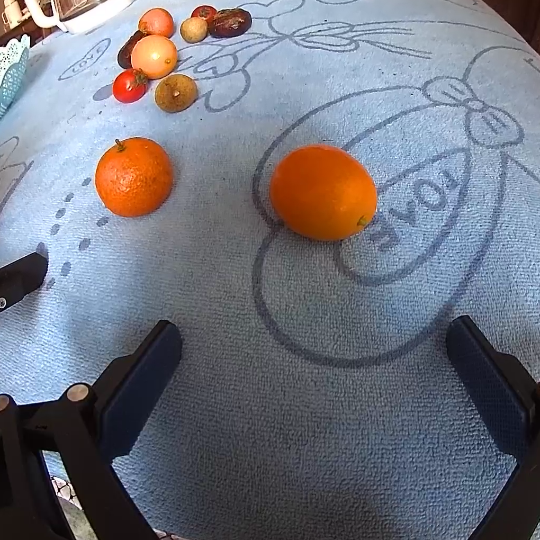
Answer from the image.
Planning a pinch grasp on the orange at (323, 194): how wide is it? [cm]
about 3.6 centimeters
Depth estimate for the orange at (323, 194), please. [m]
about 0.112 meters
